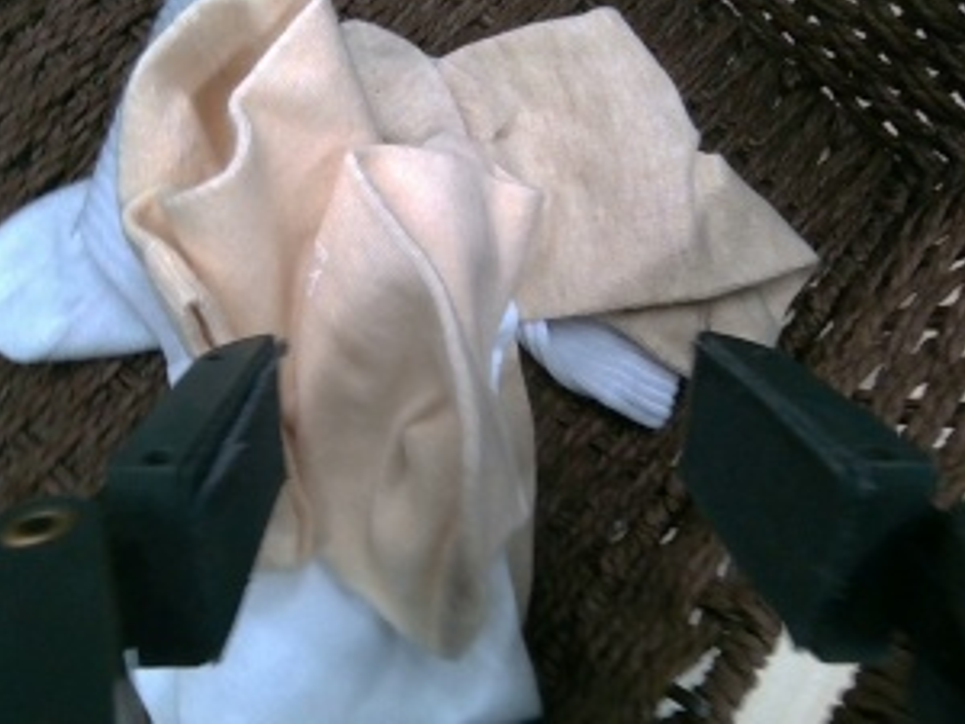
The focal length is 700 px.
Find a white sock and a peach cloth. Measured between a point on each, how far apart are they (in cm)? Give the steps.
White sock: pixel (599, 365), depth ~ 19.0 cm
Peach cloth: pixel (377, 188), depth ~ 14.0 cm
Offset across the image ~ 6.8 cm
Depth offset = 19.0 - 14.0 = 5.0 cm
Straight-line distance = sqrt(offset across the image**2 + depth offset**2) = sqrt(6.8**2 + 5.0**2) = 8.4 cm
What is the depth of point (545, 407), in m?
0.19
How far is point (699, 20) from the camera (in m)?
0.23
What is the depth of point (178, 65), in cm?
13.1
